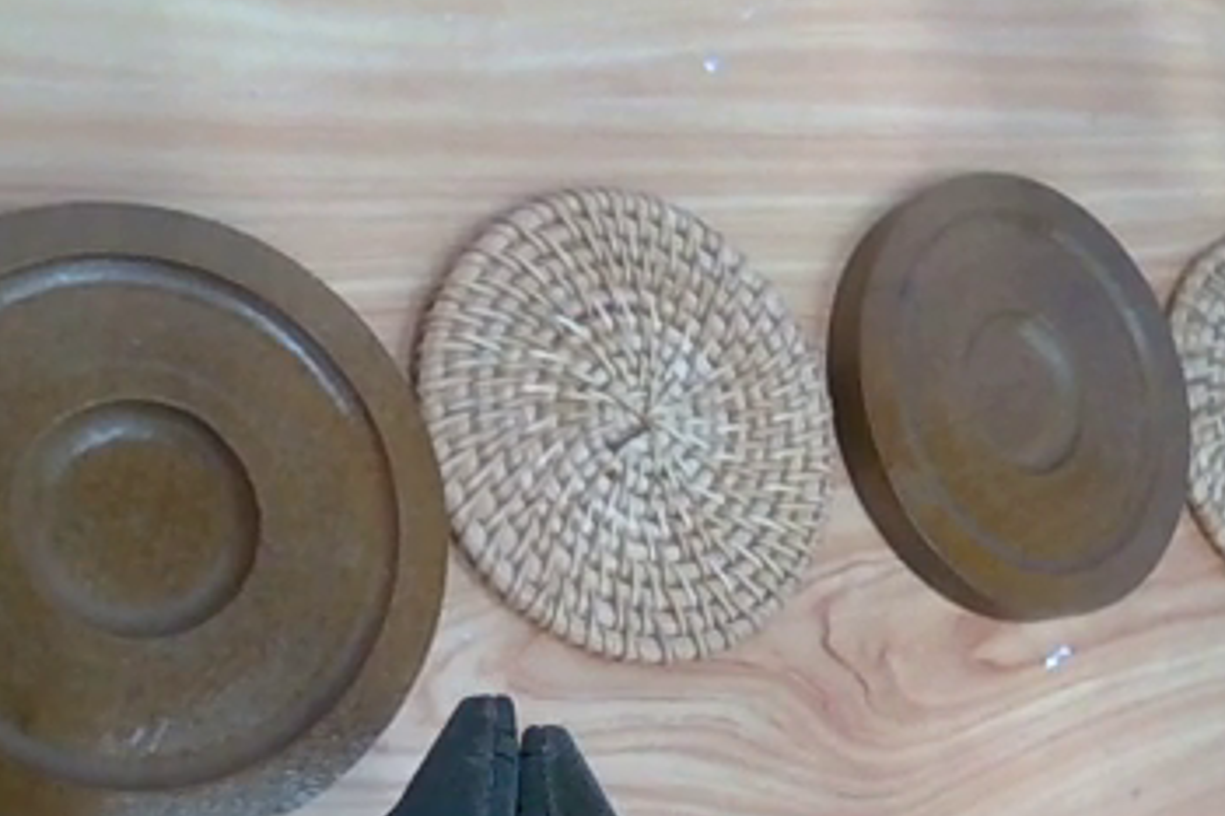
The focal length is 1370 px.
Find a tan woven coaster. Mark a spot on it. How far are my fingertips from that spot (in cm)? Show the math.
Where the fingertips would meet: pixel (515, 743), depth ≈ 14.9 cm
Tan woven coaster: pixel (621, 386), depth ≈ 27.9 cm
Forward = object depth − fingertip depth = 27.9 − 14.9 = 13.0 cm
Right of the fingertips ≈ 2.1 cm
Down from the fingertips ≈ -5.6 cm
Straight-line distance = √(forward² + right² + down²) = √(13.0² + 2.1² + (-5.6)²) = 14.3 cm
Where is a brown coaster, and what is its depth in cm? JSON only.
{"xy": [117, 516], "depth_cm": 22.9}
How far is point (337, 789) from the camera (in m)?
0.247
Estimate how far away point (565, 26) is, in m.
0.294
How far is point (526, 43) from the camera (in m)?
0.289
